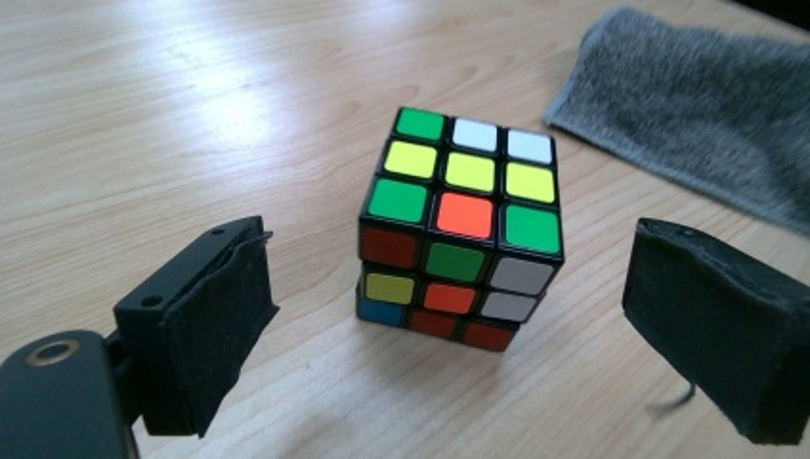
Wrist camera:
For my lab report, what is the width of the colour-tiled puzzle cube?
[1] 0.049 metres [2] 0.098 metres [3] 0.196 metres
[1] 0.049 metres
Looking at this picture, how long is the colour-tiled puzzle cube?
[1] 0.073 metres [2] 0.131 metres
[1] 0.073 metres
How far is the colour-tiled puzzle cube from where the picture was taken?
[1] 0.203 metres [2] 0.093 metres
[2] 0.093 metres
How far off is the grey fuzzy cloth from whoever took this picture?
[1] 0.228 metres [2] 0.517 metres [3] 0.151 metres [4] 0.343 metres
[1] 0.228 metres
